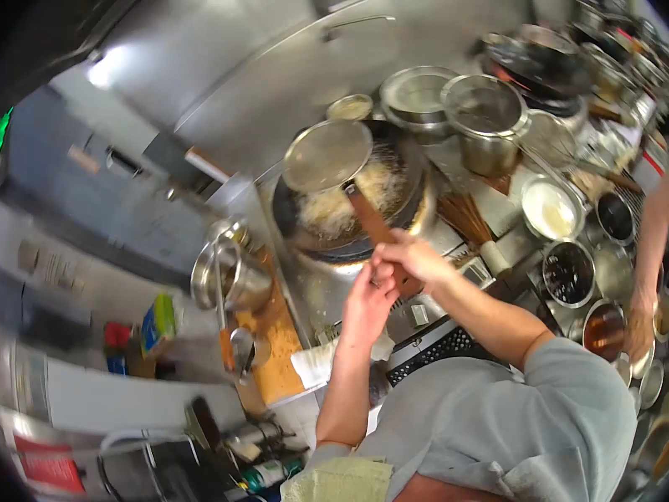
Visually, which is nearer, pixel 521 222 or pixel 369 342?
pixel 369 342

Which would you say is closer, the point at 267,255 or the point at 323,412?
the point at 323,412

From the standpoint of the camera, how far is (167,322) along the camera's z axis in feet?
4.661

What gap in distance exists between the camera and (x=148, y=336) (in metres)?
1.375

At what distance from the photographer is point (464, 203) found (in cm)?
61.7

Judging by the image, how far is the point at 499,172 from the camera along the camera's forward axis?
60.9 cm

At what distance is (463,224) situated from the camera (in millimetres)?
639

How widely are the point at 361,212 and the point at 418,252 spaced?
16.5 centimetres

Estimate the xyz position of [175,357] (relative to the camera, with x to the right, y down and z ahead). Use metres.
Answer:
(-1.140, 0.751, 1.454)

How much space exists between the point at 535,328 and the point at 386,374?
109.3 cm

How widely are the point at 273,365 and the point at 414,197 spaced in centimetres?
64.0

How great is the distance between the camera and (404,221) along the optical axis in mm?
657

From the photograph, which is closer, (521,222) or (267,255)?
(521,222)

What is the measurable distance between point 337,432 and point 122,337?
2.043 m

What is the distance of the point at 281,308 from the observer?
2.585 ft

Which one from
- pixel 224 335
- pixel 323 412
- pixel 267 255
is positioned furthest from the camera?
pixel 267 255

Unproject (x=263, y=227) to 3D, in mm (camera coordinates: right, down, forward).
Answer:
(-274, -90, 965)

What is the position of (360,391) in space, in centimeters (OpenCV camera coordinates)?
(4.1, 23.1, 37.7)

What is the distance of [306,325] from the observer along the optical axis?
0.824m

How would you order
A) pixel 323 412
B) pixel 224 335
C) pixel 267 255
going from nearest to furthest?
pixel 323 412 → pixel 224 335 → pixel 267 255

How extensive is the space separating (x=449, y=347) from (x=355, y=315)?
1.031m

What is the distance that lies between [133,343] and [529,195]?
241.2 cm

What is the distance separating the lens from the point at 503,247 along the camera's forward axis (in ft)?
1.837
